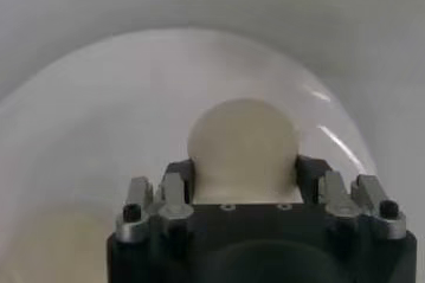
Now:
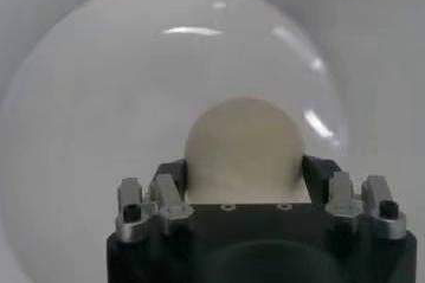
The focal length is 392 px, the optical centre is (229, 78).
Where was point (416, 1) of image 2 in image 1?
out of view
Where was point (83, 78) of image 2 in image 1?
[47, 162]
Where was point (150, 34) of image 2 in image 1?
[138, 102]
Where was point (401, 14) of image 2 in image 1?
out of view
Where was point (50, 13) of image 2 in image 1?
[6, 74]
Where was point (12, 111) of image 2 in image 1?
out of view
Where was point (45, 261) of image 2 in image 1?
out of view
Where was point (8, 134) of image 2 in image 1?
out of view
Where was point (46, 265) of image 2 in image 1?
out of view
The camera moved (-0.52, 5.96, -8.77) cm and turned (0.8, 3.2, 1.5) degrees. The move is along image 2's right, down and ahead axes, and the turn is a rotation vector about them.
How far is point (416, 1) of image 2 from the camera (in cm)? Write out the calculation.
Same point in image 1: out of view, so can't triangulate
Depth ≈ 43.7 cm
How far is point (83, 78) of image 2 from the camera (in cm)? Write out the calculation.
Same point in image 1: (47, 162)
Lens distortion: small
Without the rotation = (47, 162) rotated by (-0.8, -3.2, -1.5) degrees = (21, 175)
Parallax in y = 175 - 78 = 97 px
Pixels from centre = 175 - 78 = 97 px
Depth = (focal length × move down - pixels from centre × move ahead) / parallax = (392 × 5.96 - 97 × (-8.77)) / 97 = (2336.32 - (-850.69)) / 97 = 3187.01 / 97 = 32.9 cm
